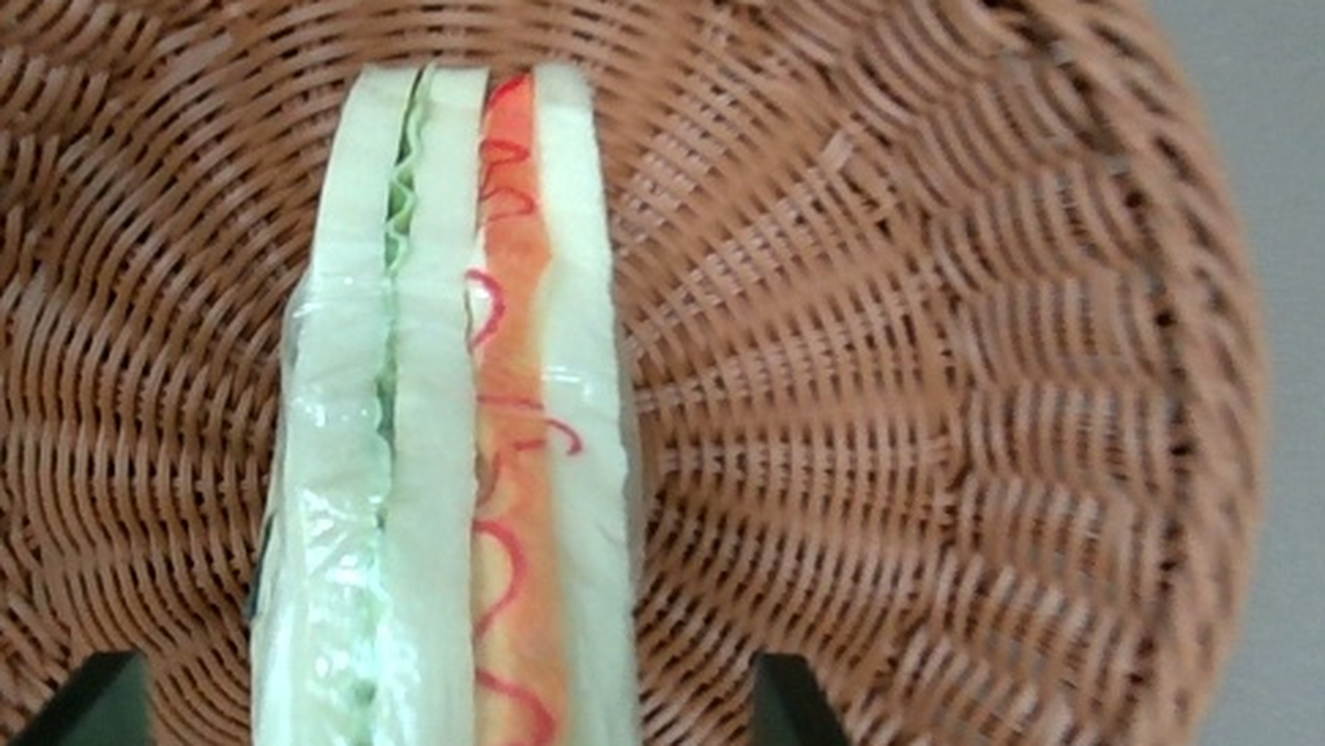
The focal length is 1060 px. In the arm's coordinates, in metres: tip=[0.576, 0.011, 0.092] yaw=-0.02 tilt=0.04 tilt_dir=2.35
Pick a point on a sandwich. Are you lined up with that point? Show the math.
Sandwich: pixel (449, 536)
Spot straight below the gripper: (458, 673)
Gap right in the image ≈ 0.000 m
Gap up in the image ≈ 0.027 m
Image right, in the arm's axes = (cos(yaw), sin(yaw)) = (cos(-0.02), sin(-0.02)) = (1.000, -0.020)
Image up, in the arm's axes = (-sin(yaw), cos(yaw)) = (0.020, 1.000)
Move = gap right · image right + gap up · image up = 0.000 · (1.000, -0.020) + 0.027 · (0.020, 1.000) = (0.001, 0.027) m
Goal = tip + move = (0.576, 0.011) + (0.001, 0.027) = (0.577, 0.038) m
Distance to move = √(0.001² + 0.027²) = 0.027 m
Lined up (within 0.02 m)? 0.027 ≥ 0.02, so no
